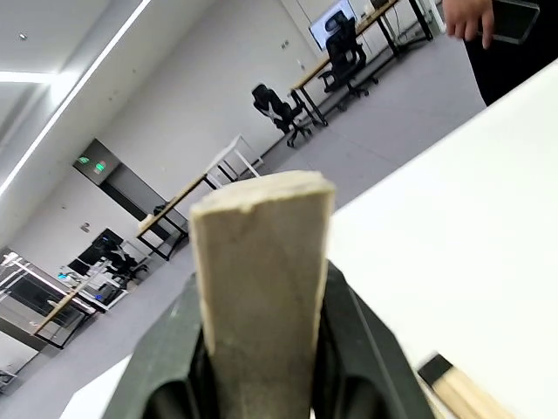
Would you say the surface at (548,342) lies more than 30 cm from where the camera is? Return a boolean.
False
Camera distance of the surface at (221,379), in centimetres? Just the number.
6.1
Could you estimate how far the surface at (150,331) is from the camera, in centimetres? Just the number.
6.3
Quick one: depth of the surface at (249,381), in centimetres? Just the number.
6.2
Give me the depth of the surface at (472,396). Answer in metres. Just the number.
0.185
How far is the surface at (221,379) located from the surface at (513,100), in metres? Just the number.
0.545
